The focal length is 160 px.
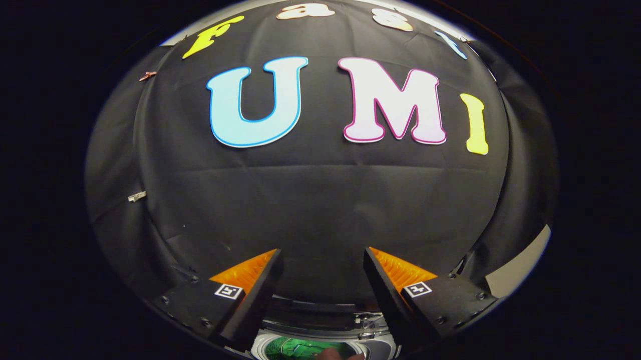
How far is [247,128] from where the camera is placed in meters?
0.40

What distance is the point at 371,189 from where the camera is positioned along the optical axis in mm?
465

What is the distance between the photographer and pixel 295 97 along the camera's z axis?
37.6cm

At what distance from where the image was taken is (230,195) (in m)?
0.45

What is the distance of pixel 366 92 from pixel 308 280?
0.77 meters

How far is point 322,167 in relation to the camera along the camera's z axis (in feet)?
1.44

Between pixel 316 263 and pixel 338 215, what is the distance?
230 millimetres

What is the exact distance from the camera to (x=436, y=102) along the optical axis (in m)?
0.38

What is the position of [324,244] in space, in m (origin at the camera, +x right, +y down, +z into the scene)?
(-0.001, 0.217, 0.509)

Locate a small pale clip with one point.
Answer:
(136, 196)

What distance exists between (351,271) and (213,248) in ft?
1.86

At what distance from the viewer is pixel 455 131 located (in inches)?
16.19

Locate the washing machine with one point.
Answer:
(320,330)

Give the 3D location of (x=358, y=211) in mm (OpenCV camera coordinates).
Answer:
(100, 85, 482)

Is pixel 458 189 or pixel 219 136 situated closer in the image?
pixel 219 136

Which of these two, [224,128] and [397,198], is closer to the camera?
[224,128]

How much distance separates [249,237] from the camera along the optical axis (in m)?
0.49

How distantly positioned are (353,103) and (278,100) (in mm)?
206

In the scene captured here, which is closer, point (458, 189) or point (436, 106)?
point (436, 106)
